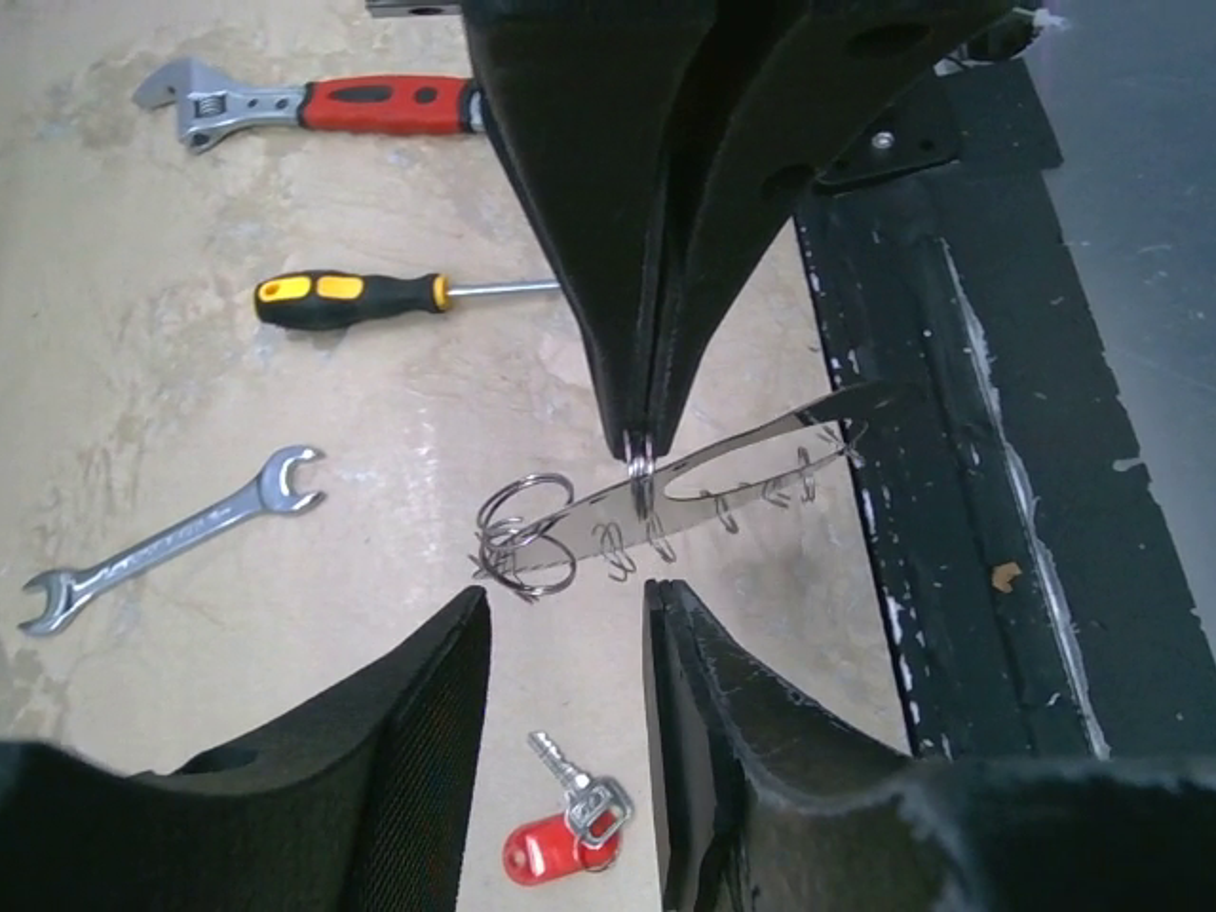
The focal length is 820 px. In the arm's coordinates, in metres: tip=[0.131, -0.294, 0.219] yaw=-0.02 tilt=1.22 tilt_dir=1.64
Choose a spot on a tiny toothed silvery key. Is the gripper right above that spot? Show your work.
Tiny toothed silvery key: at (599, 808)
Where the gripper would land: (712, 698)
Offset right in the image ~ -0.046 m
Offset up in the image ~ -0.042 m
Image right, in the arm's axes = (cos(yaw), sin(yaw)) = (cos(-0.02), sin(-0.02)) = (1.000, -0.020)
Image up, in the arm's axes = (-sin(yaw), cos(yaw)) = (0.020, 1.000)
Move = offset right * image right + offset up * image up = -0.046 * (1.000, -0.020) + (-0.042) * (0.020, 1.000) = (-0.047, -0.041) m
Target = tip + move = (0.131, -0.294) + (-0.047, -0.041) = (0.084, -0.335) m
Distance to move = sqrt((-0.047)**2 + (-0.041)**2) = 0.062 m
Lined up (within 0.02 m)? 0.062 >= 0.02, so no
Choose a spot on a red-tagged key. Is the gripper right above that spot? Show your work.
Red-tagged key: at (544, 854)
Where the gripper would land: (712, 698)
Offset right in the image ~ -0.069 m
Offset up in the image ~ -0.058 m
Image right, in the arm's axes = (cos(yaw), sin(yaw)) = (cos(-0.02), sin(-0.02)) = (1.000, -0.020)
Image up, in the arm's axes = (-sin(yaw), cos(yaw)) = (0.020, 1.000)
Move = offset right * image right + offset up * image up = -0.069 * (1.000, -0.020) + (-0.058) * (0.020, 1.000) = (-0.070, -0.057) m
Target = tip + move = (0.131, -0.294) + (-0.070, -0.057) = (0.061, -0.351) m
Distance to move = sqrt((-0.070)**2 + (-0.057)**2) = 0.090 m
Lined up (within 0.02 m)? 0.090 >= 0.02, so no
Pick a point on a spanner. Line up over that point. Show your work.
Spanner: at (73, 588)
Where the gripper would land: (712, 698)
Offset right in the image ~ -0.315 m
Offset up in the image ~ 0.057 m
Image right, in the arm's axes = (cos(yaw), sin(yaw)) = (cos(-0.02), sin(-0.02)) = (1.000, -0.020)
Image up, in the arm's axes = (-sin(yaw), cos(yaw)) = (0.020, 1.000)
Move = offset right * image right + offset up * image up = -0.315 * (1.000, -0.020) + 0.057 * (0.020, 1.000) = (-0.314, 0.063) m
Target = tip + move = (0.131, -0.294) + (-0.314, 0.063) = (-0.183, -0.231) m
Distance to move = sqrt((-0.314)**2 + 0.063**2) = 0.320 m
Lined up before moving (within 0.02 m)? 0.320 >= 0.02, so no
